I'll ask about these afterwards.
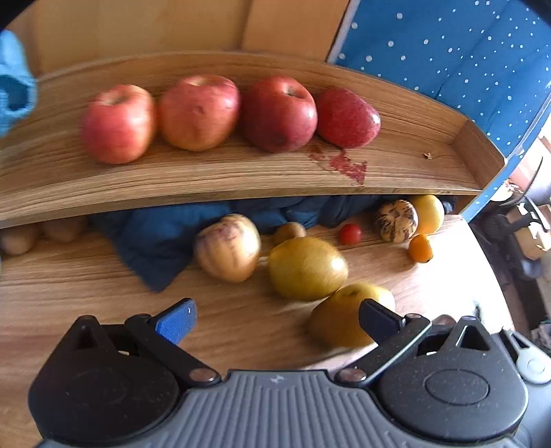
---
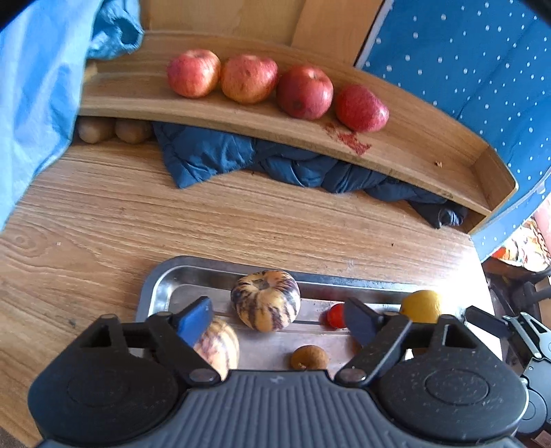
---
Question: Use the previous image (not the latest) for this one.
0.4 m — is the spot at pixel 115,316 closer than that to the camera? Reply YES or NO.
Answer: YES.

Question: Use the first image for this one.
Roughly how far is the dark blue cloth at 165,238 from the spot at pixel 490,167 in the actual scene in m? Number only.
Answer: 0.448

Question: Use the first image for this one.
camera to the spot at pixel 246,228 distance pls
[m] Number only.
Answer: 0.193

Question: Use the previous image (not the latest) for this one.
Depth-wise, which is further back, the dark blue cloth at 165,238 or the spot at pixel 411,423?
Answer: dark blue cloth at 165,238

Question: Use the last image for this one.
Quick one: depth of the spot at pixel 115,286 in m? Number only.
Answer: 0.187

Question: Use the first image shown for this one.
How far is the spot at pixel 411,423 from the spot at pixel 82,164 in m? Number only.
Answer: 0.251

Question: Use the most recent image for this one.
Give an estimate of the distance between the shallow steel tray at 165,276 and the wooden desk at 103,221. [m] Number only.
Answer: 0.100

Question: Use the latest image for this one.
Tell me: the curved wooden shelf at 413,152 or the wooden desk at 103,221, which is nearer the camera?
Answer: wooden desk

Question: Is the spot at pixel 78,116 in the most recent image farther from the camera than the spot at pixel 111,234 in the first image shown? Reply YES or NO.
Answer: YES.

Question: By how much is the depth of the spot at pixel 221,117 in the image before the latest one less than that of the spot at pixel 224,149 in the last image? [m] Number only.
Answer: 0.096

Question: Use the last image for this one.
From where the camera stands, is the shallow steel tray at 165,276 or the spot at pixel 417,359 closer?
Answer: spot at pixel 417,359

